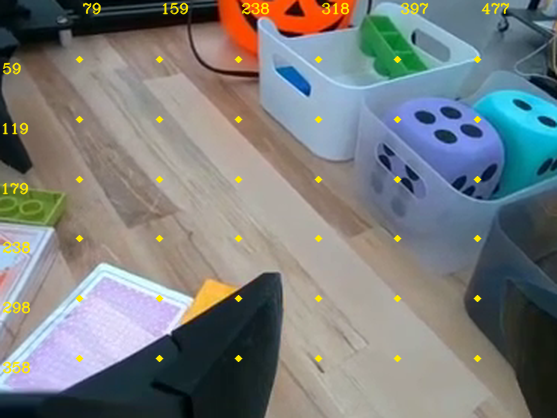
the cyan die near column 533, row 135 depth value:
36.1cm
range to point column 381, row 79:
53.3cm
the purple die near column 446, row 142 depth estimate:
33.7cm
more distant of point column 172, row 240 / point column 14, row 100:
point column 14, row 100
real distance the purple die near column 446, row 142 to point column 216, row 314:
29.1cm
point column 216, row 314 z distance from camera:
8.5cm
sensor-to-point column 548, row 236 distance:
37.5cm
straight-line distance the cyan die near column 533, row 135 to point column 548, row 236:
8.4cm
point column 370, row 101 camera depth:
39.2cm
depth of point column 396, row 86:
40.4cm
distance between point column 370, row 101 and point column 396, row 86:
3.1cm
